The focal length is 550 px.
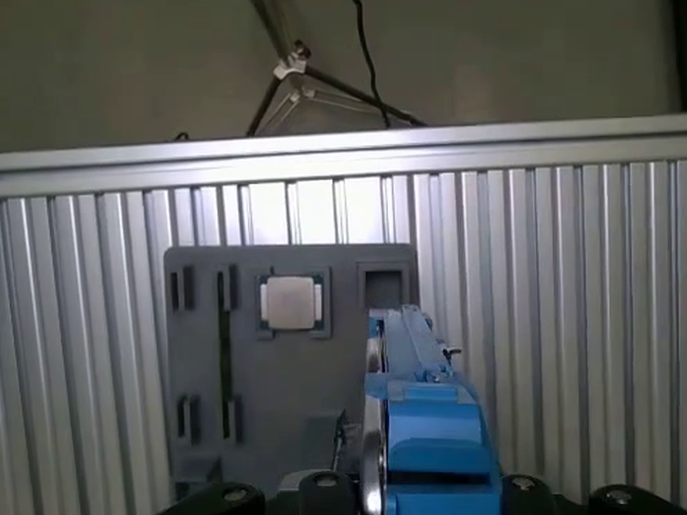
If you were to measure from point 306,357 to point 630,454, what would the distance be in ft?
0.960

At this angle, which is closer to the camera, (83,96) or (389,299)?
(389,299)

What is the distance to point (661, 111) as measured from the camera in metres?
1.206

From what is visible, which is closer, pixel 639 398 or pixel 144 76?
pixel 639 398

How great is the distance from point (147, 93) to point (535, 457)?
1107 millimetres

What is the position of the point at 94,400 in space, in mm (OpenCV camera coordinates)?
(-209, 121, 462)

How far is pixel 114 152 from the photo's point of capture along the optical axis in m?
0.458

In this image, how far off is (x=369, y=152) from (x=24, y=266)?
11.85 inches

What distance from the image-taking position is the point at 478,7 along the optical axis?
1.205 meters

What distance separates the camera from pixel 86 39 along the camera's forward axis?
1.230 m

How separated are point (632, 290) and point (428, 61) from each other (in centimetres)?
88.3

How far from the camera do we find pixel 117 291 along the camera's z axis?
1.511ft

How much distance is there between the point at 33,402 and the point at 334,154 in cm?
32.6

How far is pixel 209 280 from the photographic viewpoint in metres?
0.445

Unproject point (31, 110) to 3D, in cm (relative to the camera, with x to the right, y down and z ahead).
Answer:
(-68.5, -32.3, 123.4)

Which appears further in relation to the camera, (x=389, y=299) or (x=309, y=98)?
(x=309, y=98)

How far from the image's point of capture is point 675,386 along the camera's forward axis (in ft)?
1.493

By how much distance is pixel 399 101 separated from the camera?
1208 mm

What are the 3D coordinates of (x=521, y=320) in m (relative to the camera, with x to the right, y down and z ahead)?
(0.150, 0.053, 0.454)

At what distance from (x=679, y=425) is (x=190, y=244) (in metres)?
0.443

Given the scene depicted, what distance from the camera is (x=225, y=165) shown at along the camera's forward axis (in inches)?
18.05
